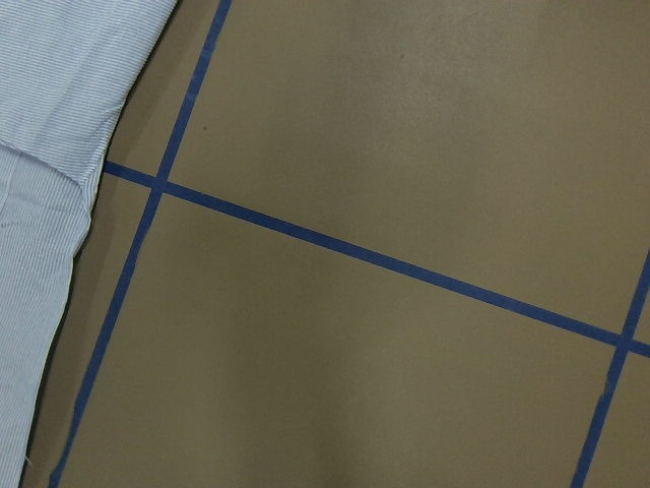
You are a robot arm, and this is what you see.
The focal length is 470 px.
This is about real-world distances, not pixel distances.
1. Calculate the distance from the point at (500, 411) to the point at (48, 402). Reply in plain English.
Estimated: 37.1 cm.
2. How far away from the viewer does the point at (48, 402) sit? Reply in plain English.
The point at (48, 402) sits about 38.7 cm away.
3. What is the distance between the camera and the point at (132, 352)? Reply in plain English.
Close to 38.8 cm.
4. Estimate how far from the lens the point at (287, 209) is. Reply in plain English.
Its depth is about 38.8 cm.
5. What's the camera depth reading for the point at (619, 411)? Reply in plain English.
Roughly 37.6 cm.
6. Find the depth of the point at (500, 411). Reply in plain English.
Around 37.9 cm.
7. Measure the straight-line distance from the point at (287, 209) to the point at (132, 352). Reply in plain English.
It's about 17.4 cm.
